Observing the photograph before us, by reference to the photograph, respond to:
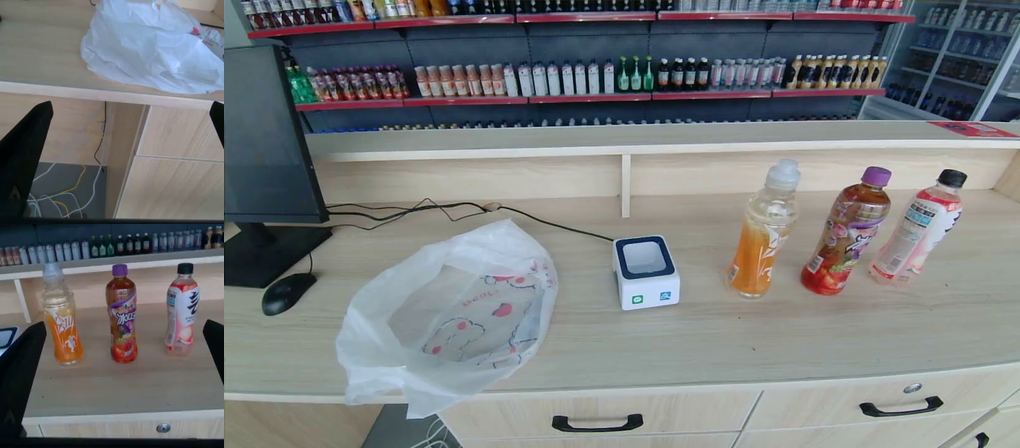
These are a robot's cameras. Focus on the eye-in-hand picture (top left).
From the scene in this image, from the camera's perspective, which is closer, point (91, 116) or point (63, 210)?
point (91, 116)

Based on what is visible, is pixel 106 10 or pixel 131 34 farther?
pixel 106 10

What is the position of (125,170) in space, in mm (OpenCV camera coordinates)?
(32, 134, 469)

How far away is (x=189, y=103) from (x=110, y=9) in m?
0.175

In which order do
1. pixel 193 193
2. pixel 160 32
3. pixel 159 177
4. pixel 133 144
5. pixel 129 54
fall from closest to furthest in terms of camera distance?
pixel 160 32 < pixel 129 54 < pixel 133 144 < pixel 159 177 < pixel 193 193

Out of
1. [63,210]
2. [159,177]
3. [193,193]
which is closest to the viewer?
[159,177]

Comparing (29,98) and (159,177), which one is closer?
(159,177)

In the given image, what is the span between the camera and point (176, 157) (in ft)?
1.322

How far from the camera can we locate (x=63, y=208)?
1054 mm

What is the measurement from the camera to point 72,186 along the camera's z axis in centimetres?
112.9

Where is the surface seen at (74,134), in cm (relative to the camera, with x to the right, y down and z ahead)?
(-19.1, 11.7, 105.0)

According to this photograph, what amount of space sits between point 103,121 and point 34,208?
0.585 meters

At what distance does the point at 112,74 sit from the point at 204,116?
0.162 metres

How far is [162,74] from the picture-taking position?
0.906ft

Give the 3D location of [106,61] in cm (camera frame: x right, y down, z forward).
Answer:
(-0.8, -8.0, 32.9)

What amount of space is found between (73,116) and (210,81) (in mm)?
788

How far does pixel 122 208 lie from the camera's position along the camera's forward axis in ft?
1.864

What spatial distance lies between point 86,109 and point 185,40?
73.6cm

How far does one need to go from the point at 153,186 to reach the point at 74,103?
55.5 centimetres

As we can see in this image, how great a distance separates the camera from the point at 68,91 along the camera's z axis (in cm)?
29.6

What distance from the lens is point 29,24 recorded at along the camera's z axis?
17.58 inches

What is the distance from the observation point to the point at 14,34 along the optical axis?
40.6cm

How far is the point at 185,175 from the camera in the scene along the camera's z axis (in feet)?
1.474
